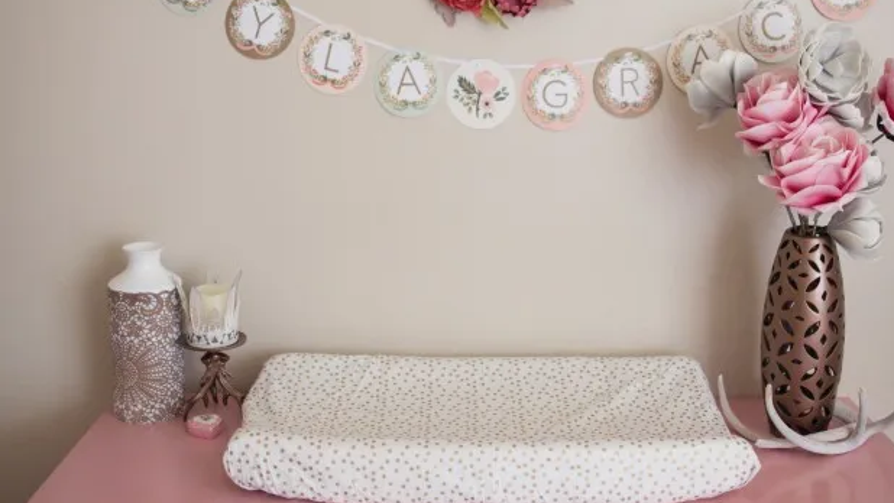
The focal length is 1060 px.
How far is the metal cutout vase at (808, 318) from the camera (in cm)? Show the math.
Opposite edges: (802, 226), (802, 435)
Actual size ~ 35.8 cm
Size in pixels = 435 - 226 = 209 px
Distance = focal length * actual size / size in pixels = 1060 * 35.8 / 209 = 181.6 cm
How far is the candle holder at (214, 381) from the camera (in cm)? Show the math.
Opposite edges: (186, 338), (186, 420)
Actual size ~ 14.6 cm
Size in pixels = 420 - 338 = 82 px
Distance = focal length * actual size / size in pixels = 1060 * 14.6 / 82 = 188.7 cm
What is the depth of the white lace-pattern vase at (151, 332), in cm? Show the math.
Opposite edges: (143, 241), (150, 423)
Actual size ~ 32.0 cm
Size in pixels = sqrt((150 - 143)**2 + (423 - 241)**2) = 182 px
Distance = focal length * actual size / size in pixels = 1060 * 32.0 / 182 = 186.4 cm
